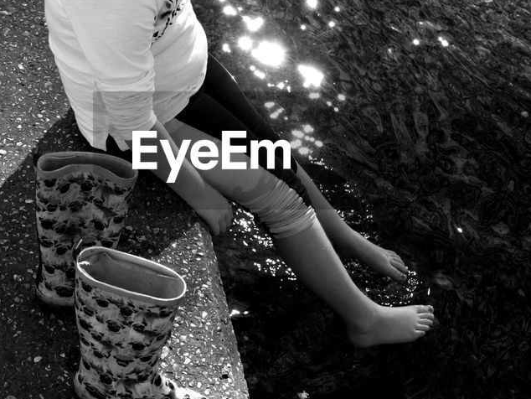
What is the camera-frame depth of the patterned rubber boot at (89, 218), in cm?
203.9
